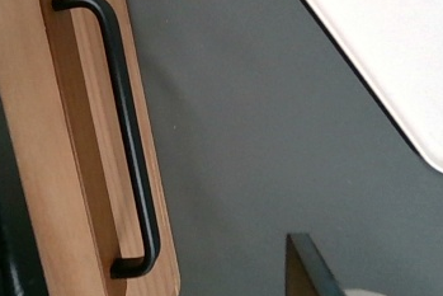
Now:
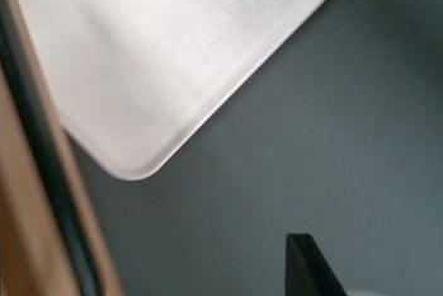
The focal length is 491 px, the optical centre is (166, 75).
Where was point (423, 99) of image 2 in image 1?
out of view
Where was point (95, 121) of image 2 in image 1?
[417, 96]
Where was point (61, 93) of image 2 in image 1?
[379, 53]
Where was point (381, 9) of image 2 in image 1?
out of view
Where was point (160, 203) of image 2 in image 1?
out of view
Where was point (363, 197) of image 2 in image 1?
out of view
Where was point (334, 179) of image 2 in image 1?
out of view
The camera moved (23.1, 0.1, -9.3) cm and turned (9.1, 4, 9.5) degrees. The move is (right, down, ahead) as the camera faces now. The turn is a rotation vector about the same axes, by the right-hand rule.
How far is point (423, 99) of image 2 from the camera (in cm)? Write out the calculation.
Match in image 1: out of view, so can't triangulate
Estimated depth ≈ 41.7 cm
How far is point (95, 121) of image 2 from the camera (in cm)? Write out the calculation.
Match in image 1: (417, 96)
Lens distortion: small
Without the rotation = (417, 96) rotated by (-9.1, -4, -9.5) degrees = (385, 134)
Parallax in x = 385 - 95 = 290 px
Pixels from centre = 385 - 166 = 219 px
Depth = (focal length × move right - pixels from centre × move ahead) / parallax = (491 × 23.1 - 219 × (-9.3)) / 290 = (11342.1 - (-2036.7)) / 290 = 13378.8 / 290 = 46.1 cm
